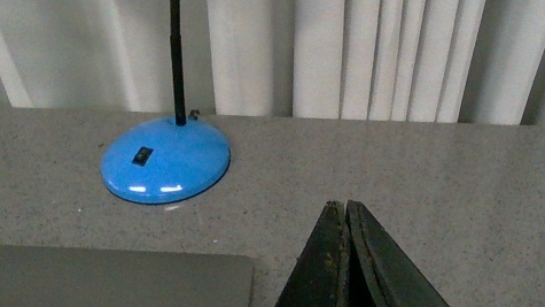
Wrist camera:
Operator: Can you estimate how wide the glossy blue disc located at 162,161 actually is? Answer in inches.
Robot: That'd be about 5.4 inches.
